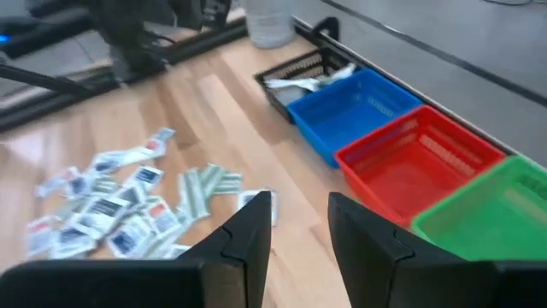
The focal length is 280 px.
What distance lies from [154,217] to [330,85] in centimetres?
32.1

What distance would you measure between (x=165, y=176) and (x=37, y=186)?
229 millimetres

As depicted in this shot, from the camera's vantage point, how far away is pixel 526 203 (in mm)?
302

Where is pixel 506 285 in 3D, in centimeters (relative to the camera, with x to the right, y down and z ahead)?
(3.0, 1.7, 3.5)

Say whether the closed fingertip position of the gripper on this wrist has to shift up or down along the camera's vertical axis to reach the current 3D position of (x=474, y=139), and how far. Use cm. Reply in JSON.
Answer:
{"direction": "up", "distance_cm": 3.6}

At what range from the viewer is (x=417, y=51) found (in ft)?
6.855

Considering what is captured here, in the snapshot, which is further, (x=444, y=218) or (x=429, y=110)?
(x=429, y=110)

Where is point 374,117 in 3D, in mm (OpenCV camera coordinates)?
(161, -59, 440)

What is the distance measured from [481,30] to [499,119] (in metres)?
1.043

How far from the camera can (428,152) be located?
382mm

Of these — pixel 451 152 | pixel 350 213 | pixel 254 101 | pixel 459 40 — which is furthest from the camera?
pixel 459 40

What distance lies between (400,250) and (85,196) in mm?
485

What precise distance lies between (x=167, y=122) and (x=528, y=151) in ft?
5.559

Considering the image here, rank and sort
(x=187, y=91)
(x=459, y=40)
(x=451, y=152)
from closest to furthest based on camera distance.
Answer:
1. (x=451, y=152)
2. (x=187, y=91)
3. (x=459, y=40)

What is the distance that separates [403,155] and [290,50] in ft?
1.200

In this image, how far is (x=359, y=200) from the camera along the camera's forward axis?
1.160 feet

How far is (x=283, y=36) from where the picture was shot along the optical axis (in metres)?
0.625

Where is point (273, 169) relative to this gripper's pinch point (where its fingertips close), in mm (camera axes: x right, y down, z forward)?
(-10, 3, 299)

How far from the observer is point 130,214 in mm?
393

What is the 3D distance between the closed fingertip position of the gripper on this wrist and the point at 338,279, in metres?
0.229

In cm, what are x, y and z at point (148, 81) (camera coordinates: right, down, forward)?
(-28.6, -16.7, 62.9)

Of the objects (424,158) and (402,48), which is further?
(402,48)

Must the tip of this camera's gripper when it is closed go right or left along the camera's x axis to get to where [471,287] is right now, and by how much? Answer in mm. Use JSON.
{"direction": "right", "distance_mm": 18}

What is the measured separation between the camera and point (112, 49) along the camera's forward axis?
0.590 metres

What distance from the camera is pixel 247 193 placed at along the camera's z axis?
0.387 m

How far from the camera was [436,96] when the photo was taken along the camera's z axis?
68.20 inches

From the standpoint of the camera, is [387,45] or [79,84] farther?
[387,45]
